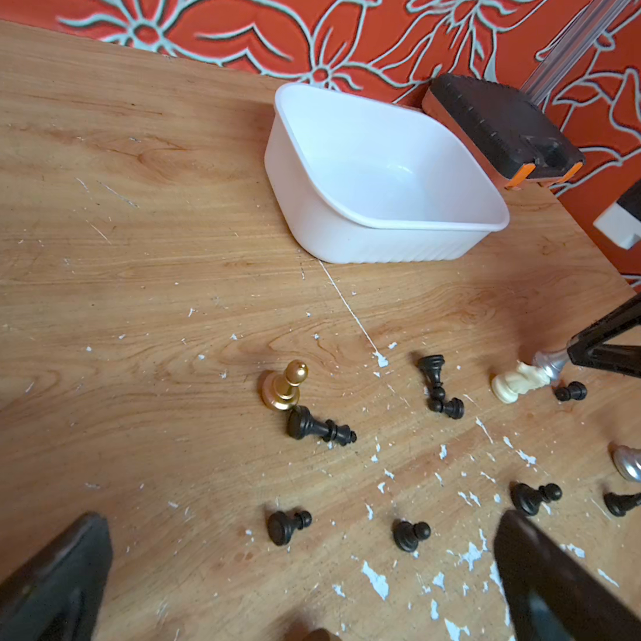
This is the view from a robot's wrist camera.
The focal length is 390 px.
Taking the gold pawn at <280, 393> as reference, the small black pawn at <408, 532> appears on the right side in the photo.
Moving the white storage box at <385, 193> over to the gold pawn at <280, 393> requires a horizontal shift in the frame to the left.
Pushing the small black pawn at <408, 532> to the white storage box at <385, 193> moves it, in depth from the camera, farther
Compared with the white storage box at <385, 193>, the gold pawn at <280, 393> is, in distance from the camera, closer.
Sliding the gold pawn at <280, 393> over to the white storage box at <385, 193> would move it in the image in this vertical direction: up.
